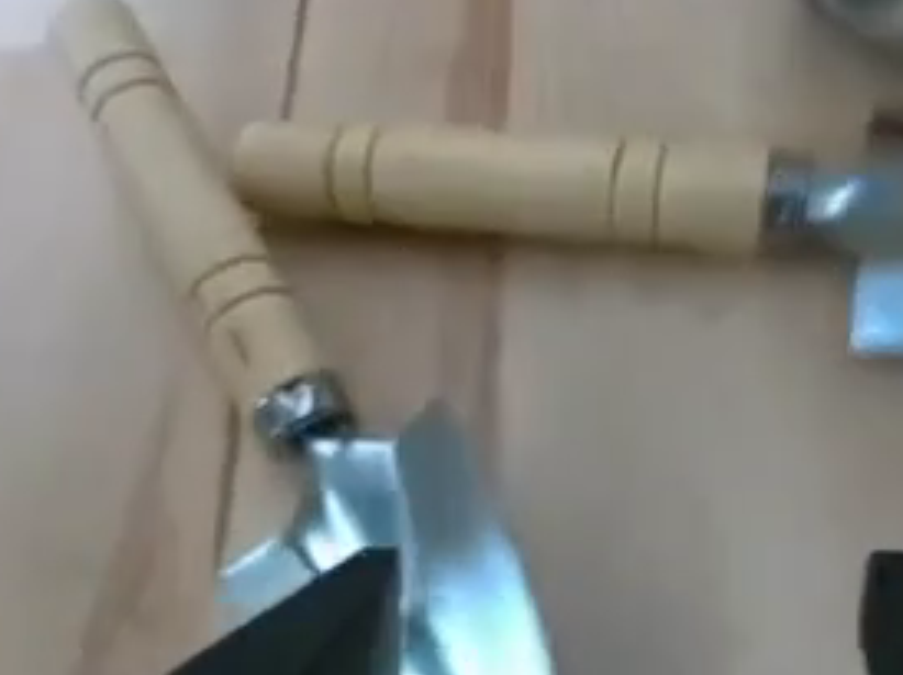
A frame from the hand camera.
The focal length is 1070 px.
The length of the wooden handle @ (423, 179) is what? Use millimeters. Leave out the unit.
95
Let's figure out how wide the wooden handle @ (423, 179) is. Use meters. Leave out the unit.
0.017
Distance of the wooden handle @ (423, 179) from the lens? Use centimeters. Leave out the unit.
18.6
